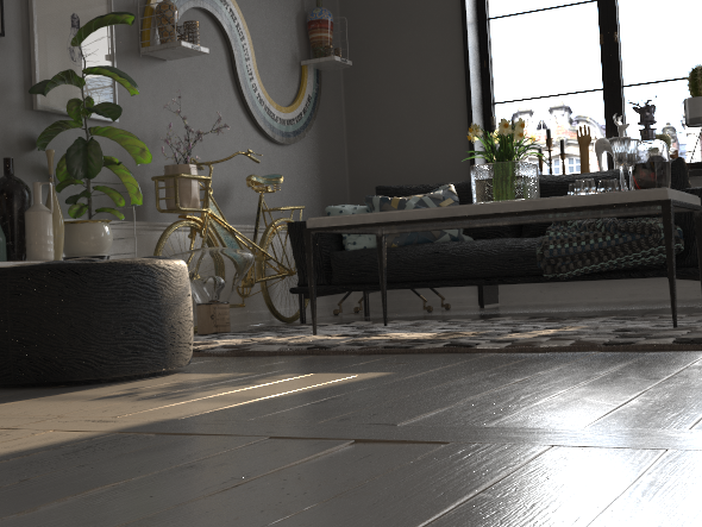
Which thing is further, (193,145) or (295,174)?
(295,174)

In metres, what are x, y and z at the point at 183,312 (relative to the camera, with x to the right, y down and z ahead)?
(-0.49, 0.14, 3.09)

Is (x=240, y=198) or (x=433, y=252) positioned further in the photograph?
(x=240, y=198)

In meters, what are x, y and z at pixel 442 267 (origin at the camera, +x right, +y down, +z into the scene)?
(0.46, 0.02, 5.39)

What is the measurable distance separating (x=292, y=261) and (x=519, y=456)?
5.35 m

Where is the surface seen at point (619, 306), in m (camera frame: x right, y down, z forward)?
(1.56, 0.25, 6.21)

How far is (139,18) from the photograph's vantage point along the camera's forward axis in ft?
17.8

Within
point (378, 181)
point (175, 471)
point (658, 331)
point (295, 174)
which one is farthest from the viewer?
point (378, 181)

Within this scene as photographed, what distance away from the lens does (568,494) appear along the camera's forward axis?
1213 mm

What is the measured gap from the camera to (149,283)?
2949mm

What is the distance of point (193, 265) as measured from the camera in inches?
197

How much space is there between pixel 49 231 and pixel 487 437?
10.2 ft

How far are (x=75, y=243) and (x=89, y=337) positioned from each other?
1884 mm

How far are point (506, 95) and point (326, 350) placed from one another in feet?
120

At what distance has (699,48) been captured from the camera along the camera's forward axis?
118 feet

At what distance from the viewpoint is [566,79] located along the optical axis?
125ft

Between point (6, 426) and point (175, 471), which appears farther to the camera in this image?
point (6, 426)

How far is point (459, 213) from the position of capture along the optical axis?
13.2ft

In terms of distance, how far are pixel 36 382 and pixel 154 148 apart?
9.41 feet

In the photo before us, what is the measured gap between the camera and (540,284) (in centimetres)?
722

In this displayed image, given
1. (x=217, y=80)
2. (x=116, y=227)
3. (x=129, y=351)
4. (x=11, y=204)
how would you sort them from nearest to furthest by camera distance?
(x=129, y=351)
(x=11, y=204)
(x=116, y=227)
(x=217, y=80)

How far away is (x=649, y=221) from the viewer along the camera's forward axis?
493cm

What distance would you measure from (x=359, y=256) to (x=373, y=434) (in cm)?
395
